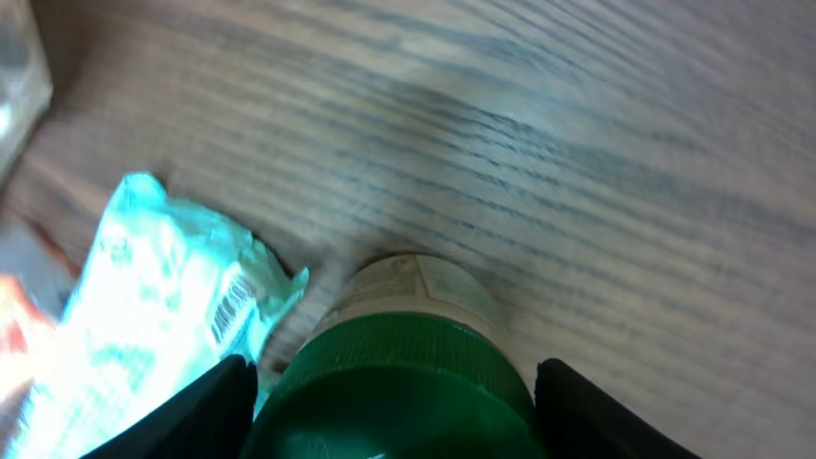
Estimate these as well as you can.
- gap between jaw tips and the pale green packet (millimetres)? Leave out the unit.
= 93
